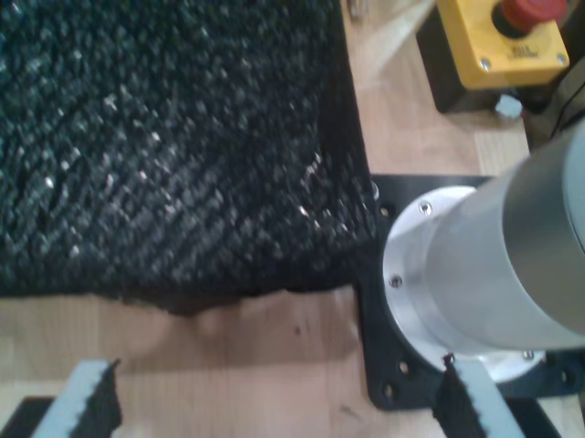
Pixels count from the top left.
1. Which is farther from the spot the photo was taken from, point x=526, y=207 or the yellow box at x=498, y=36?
the yellow box at x=498, y=36
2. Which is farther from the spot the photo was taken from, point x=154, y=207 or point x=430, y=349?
point x=430, y=349
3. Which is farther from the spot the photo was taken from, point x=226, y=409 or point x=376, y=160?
point x=376, y=160
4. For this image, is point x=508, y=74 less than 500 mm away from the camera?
yes
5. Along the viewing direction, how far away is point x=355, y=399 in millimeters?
around 338 mm
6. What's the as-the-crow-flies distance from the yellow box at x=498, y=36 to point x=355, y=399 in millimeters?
around 239 mm
